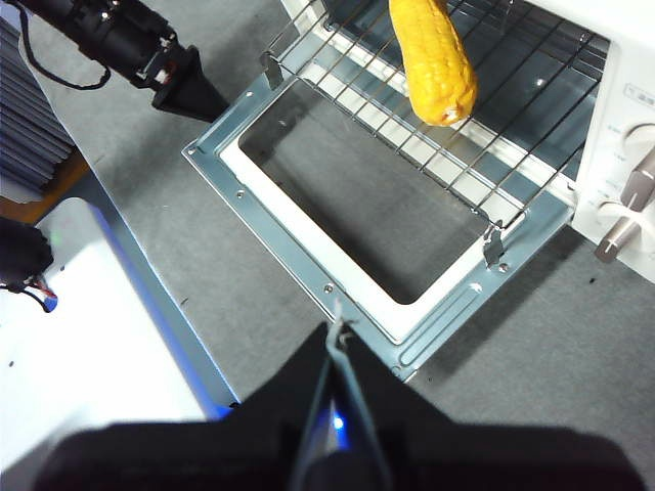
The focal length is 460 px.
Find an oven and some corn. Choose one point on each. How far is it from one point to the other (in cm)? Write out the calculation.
Oven: at (399, 219), depth ≈ 37.6 cm
Corn: at (442, 82), depth ≈ 28.4 cm
Gap across the image ≈ 8.0 cm
Depth gap = 37.6 - 28.4 = 9.2 cm
Straight-line distance = √(gap across the image² + depth gap²) = √(8.0² + 9.2²) = 12.2 cm
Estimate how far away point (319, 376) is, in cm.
9.5
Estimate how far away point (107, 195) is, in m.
0.492
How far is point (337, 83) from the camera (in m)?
0.396
